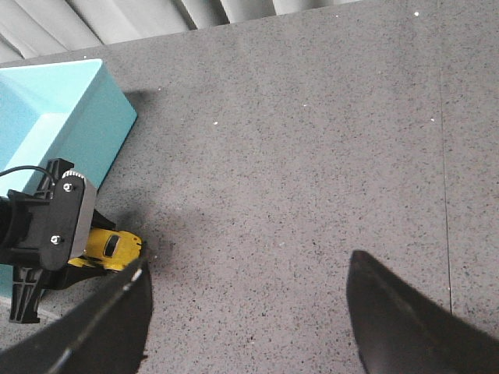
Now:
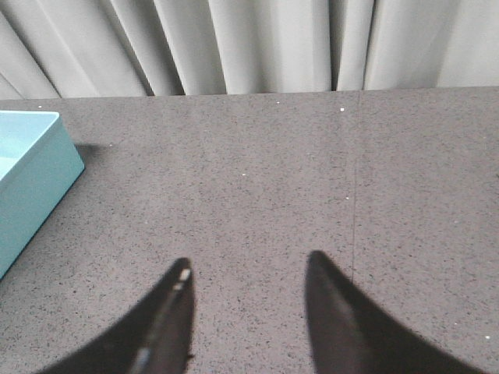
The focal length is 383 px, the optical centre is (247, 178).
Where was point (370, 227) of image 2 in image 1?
[464, 152]
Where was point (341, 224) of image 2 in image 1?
[428, 151]
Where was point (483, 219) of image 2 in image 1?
out of view
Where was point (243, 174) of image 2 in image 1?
[304, 105]
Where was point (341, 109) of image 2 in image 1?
[416, 13]
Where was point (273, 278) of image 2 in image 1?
[350, 218]
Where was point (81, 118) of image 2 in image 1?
[126, 64]
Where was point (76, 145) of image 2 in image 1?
[126, 93]
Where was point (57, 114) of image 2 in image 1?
[100, 61]
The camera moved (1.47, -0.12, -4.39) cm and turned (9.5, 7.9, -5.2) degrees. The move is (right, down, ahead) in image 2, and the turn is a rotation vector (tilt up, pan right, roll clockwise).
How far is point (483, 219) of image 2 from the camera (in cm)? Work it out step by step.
Same point in image 1: out of view, so can't triangulate
Depth ≈ 43.7 cm
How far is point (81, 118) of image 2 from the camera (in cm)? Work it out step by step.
Same point in image 1: (126, 64)
Lens distortion: small
Without the rotation = (126, 64) rotated by (-9.5, -7.9, 5.2) degrees = (79, 113)
Parallax in y = 113 − 118 = -5 px, too small to triangulate
Depth ≈ 72.8 cm
